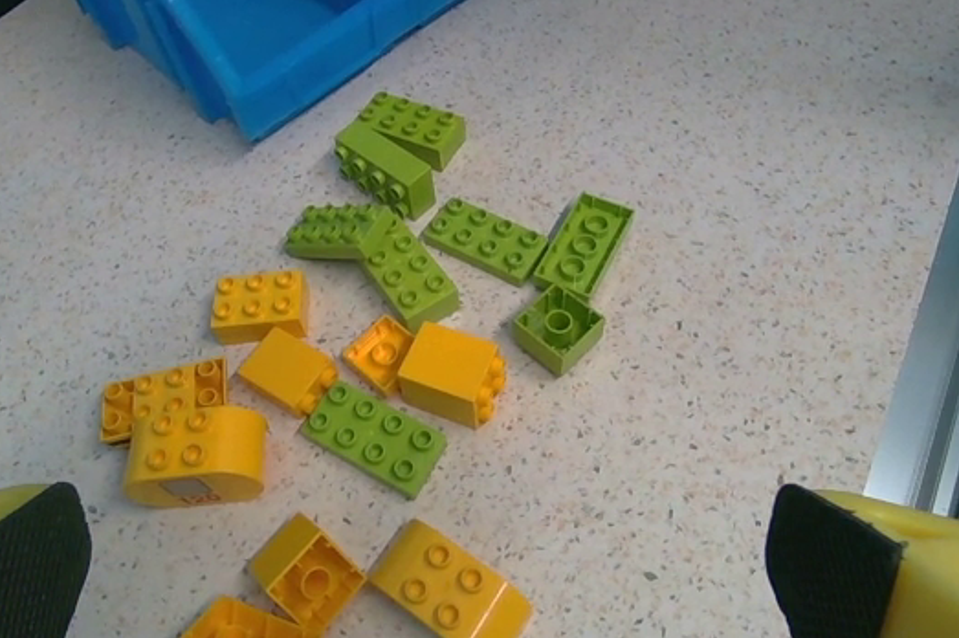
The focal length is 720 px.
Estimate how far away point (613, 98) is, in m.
0.46
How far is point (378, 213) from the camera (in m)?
0.38
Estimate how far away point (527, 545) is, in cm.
30.7
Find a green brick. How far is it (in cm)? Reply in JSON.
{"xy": [352, 424], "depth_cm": 33.9}
